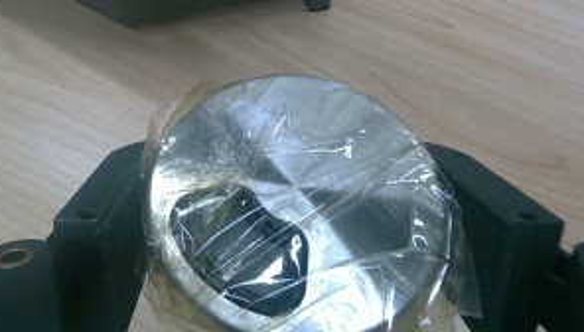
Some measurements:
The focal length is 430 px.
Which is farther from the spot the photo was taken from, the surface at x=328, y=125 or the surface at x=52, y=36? the surface at x=52, y=36
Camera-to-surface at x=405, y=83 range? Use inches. about 12.3 inches
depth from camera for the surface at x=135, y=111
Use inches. about 11.2 inches
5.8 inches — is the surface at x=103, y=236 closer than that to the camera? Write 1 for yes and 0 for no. 1
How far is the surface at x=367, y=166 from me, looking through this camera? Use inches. about 3.4 inches
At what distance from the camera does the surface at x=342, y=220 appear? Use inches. about 3.2 inches
